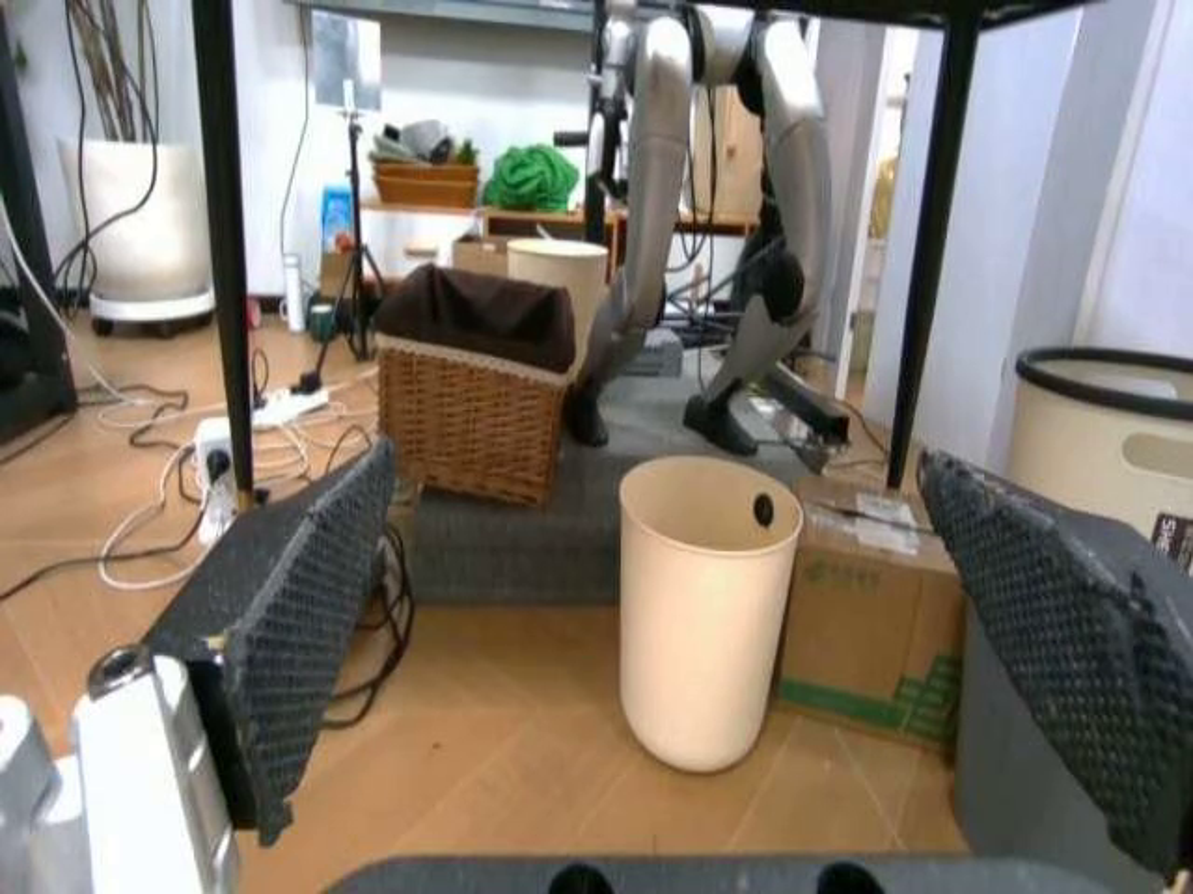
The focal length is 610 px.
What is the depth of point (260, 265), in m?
2.514
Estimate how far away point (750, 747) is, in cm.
79.3
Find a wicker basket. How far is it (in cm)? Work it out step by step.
Pixel: (470, 418)
Edge pixels: (381, 406), (558, 440)
Size in the image = sqrt((558 - 381)^2 + (440 - 406)^2) = 180 px
Actual size: about 29.0 cm
Depth = focal length * actual size / size in the image = 610 * 29.0 / 180 = 98.3 cm
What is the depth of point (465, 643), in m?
0.934
